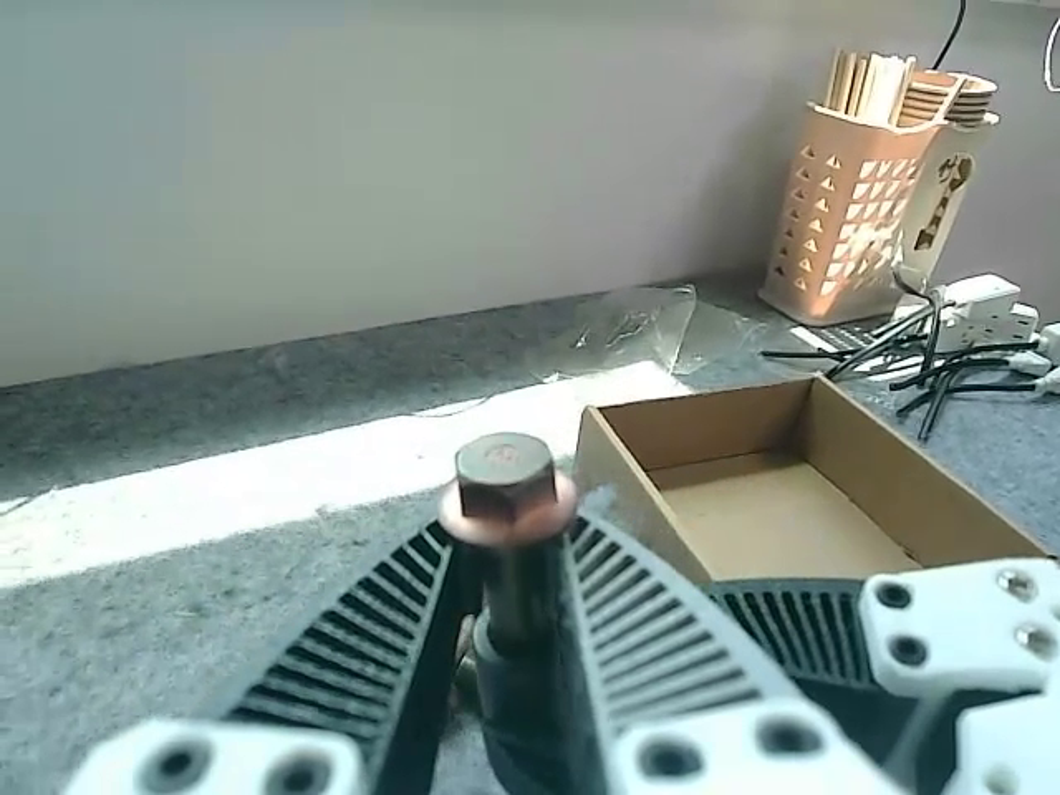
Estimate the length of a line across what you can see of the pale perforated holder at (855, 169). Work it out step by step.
True span ≈ 15.2 cm
Edges: (822, 324), (871, 125)
Apparent span = √((871 - 822)² + (324 - 125)²) = 205 px
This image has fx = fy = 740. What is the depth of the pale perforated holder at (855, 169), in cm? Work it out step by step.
Depth = focal length × true span / apparent span = 740 × 15.2 / 205 = 54.9 cm
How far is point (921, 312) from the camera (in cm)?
58.2
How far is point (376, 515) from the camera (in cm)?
37.5
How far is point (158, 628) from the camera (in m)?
0.307
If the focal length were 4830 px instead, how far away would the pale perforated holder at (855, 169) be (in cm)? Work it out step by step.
Depth = focal length × true span / apparent span = 4830 × 15.2 / 205 = 358.1 cm
